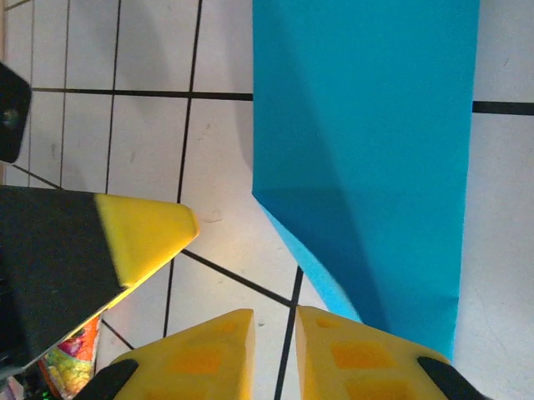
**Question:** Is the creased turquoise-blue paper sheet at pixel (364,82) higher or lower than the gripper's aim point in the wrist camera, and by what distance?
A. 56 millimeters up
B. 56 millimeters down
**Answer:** A

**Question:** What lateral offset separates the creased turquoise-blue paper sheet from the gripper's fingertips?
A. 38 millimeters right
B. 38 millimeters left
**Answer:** A

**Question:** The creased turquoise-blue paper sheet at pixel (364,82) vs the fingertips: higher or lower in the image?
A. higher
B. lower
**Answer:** A

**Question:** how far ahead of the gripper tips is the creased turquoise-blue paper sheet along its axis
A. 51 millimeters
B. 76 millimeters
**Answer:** B

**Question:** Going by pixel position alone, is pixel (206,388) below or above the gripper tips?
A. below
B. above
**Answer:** A

